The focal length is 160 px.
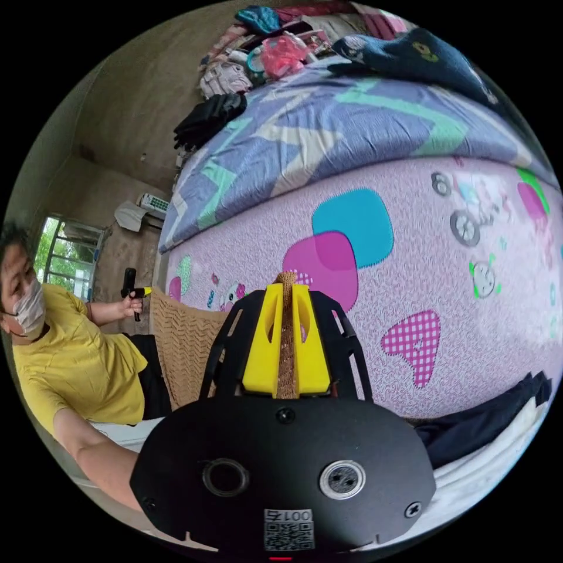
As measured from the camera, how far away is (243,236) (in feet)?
1.407

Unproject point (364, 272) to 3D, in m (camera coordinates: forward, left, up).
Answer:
(0.256, -0.137, 0.025)

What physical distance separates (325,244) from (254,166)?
11.42 inches

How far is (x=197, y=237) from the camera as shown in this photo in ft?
1.850

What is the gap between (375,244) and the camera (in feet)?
0.821

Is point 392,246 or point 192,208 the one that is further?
point 192,208

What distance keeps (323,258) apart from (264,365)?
0.263m

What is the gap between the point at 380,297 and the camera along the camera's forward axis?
238mm

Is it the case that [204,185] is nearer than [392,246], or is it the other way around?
[392,246]

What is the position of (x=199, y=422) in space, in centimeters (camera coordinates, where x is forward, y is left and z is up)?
(4.0, 2.8, -4.5)

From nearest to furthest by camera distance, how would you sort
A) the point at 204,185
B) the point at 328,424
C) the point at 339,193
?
the point at 328,424, the point at 339,193, the point at 204,185

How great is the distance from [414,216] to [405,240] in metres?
0.052

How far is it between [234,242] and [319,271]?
269 mm

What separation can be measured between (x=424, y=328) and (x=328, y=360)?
0.234m

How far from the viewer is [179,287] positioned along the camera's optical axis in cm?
59.2

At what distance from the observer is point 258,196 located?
14.57 inches

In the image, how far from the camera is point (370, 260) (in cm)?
25.3

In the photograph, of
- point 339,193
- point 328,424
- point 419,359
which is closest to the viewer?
point 328,424

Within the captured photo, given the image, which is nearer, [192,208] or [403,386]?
[403,386]

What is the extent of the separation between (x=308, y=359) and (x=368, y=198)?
318mm

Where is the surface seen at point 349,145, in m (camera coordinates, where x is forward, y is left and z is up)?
(0.230, -0.128, 0.272)

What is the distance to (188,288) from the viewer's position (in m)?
0.549

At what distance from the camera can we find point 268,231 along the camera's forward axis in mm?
381
